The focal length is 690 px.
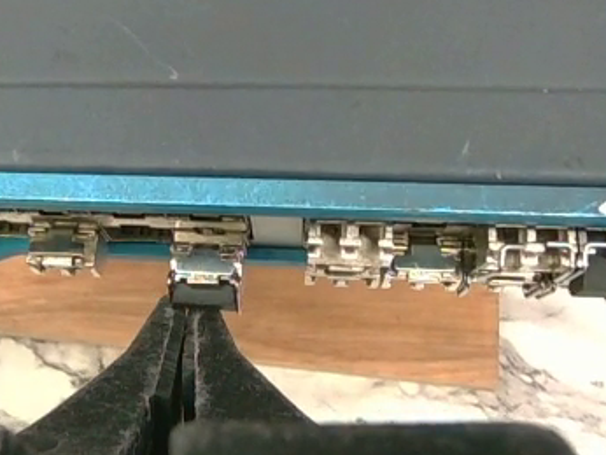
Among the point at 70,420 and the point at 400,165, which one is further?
the point at 400,165

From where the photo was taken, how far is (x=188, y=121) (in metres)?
0.113

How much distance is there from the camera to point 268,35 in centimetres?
11.8

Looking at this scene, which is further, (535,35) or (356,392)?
(356,392)

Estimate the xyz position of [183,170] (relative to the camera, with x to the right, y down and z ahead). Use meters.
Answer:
(-0.020, -0.009, 0.110)

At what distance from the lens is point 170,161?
11.0 cm

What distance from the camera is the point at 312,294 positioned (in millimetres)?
405

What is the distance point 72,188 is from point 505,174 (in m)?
0.069

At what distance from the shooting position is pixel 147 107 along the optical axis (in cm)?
11.3

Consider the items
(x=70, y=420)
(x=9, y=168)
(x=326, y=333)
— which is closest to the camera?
(x=70, y=420)

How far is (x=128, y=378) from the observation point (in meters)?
0.094

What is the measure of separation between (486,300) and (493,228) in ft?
0.966

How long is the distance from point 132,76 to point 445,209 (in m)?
0.056

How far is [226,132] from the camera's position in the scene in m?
0.112

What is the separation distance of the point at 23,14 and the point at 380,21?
0.063 meters

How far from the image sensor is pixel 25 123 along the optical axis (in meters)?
0.112

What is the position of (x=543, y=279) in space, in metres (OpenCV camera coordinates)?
(0.043, 0.009, 0.130)

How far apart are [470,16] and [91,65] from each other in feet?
0.213

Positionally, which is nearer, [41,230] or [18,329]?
[41,230]

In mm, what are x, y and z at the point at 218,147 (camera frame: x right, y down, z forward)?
(-14, -13, 111)

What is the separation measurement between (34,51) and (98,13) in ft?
0.044

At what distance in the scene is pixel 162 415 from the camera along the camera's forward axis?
86mm

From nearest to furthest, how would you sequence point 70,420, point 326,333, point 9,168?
1. point 70,420
2. point 9,168
3. point 326,333
